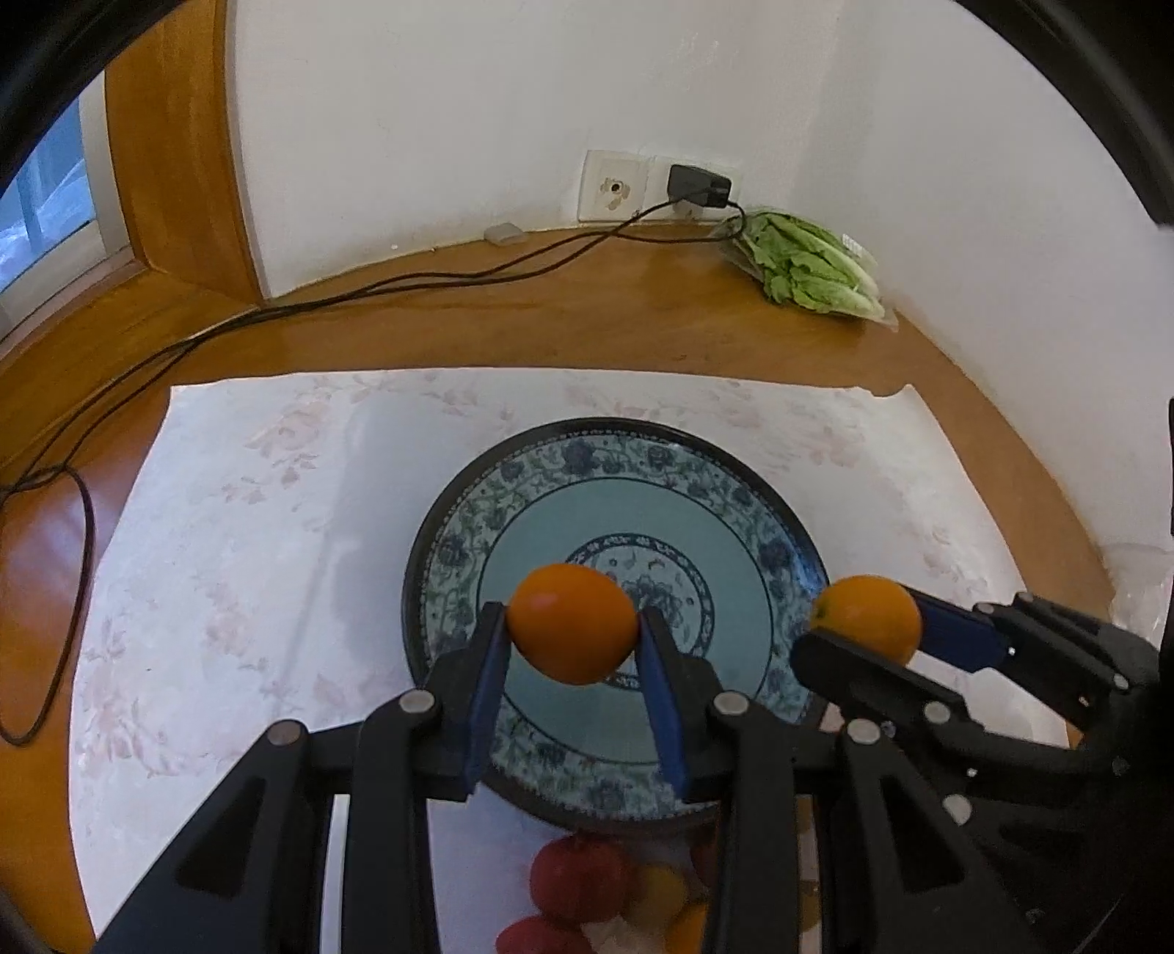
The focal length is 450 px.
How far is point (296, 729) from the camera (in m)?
0.065
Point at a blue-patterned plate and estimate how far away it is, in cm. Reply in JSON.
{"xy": [637, 501], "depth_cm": 20.5}
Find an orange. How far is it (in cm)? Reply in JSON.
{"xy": [572, 624], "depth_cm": 10.6}
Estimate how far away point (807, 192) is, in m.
0.528
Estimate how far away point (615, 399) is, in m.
0.262
